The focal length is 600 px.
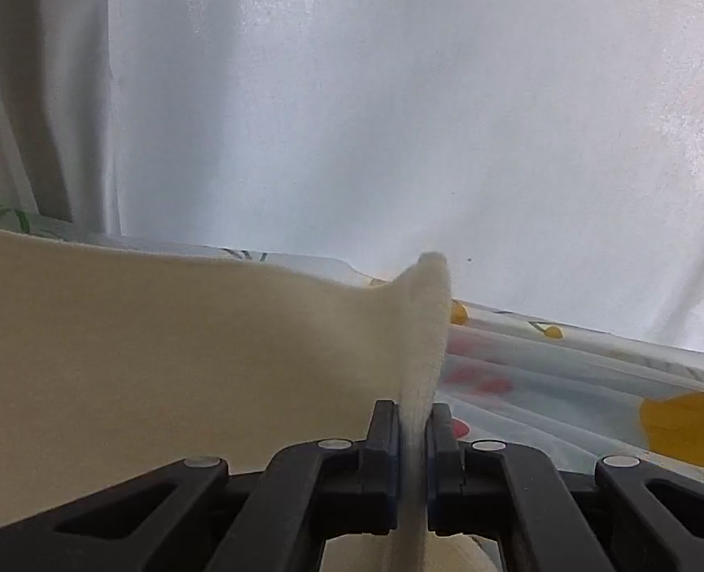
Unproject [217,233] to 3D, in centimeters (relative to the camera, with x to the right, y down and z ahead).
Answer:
(-7.9, -3.0, 35.1)

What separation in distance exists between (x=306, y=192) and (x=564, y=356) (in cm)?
15.9

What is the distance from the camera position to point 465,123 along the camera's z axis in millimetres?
273

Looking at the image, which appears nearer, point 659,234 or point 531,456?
point 531,456

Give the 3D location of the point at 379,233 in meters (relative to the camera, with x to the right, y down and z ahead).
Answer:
(0.015, -0.029, 0.330)

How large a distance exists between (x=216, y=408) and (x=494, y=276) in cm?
20.2

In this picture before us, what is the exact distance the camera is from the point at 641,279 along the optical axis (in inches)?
11.93

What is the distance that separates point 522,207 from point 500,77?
7.2 cm

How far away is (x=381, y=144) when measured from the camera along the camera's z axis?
29.1 cm

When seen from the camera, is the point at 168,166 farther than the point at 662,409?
Yes

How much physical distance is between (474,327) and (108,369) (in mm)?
192

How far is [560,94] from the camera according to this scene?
0.248 metres

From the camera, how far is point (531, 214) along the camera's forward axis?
0.298m

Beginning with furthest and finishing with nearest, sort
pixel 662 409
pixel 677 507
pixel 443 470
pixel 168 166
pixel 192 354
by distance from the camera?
pixel 168 166 > pixel 662 409 > pixel 192 354 > pixel 443 470 > pixel 677 507

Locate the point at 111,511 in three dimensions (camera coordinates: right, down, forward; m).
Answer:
(-0.034, 0.031, 0.076)

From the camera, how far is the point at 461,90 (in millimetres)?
261

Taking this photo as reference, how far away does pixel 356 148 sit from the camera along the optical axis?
296 mm

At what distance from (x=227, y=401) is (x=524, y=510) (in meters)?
0.117

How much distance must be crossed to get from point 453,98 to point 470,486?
21.1 centimetres

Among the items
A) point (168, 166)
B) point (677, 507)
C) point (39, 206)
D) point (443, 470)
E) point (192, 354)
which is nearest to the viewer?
point (677, 507)

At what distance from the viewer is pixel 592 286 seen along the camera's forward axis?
317 mm

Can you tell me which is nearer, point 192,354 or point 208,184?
point 192,354

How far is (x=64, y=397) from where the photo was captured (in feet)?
0.585
